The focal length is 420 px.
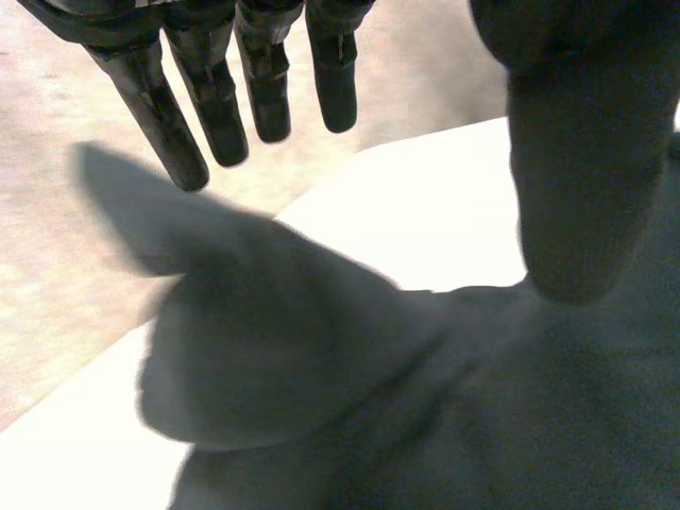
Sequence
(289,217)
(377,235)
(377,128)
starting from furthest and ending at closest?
1. (377,128)
2. (289,217)
3. (377,235)

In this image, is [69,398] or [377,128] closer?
[69,398]

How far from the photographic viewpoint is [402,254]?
49.7cm

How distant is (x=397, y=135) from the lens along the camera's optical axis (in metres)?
1.141

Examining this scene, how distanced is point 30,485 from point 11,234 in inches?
13.07

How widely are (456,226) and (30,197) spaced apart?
0.588 m

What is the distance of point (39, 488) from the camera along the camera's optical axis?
42.7 centimetres

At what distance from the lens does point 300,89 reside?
0.916 metres

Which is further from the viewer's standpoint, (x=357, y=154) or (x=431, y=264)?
(x=357, y=154)

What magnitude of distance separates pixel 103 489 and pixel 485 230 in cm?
46.3

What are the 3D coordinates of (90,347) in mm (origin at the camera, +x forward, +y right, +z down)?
(643, -389, 139)

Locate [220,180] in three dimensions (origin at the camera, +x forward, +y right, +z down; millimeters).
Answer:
(788, -228, -149)

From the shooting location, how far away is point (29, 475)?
0.452 meters

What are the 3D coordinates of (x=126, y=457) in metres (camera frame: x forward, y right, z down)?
(0.416, -0.215, 0.200)

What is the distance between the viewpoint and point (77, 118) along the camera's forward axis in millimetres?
625

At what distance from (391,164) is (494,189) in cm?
33.7

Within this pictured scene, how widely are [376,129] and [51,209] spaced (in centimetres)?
75.5

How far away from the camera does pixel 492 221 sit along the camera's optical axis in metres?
0.464

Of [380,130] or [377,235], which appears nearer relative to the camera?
[377,235]

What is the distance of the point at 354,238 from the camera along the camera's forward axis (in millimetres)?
596

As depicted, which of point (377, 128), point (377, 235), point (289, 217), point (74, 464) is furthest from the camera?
point (377, 128)

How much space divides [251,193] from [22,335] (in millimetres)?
439

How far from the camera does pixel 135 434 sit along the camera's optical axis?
0.442 m
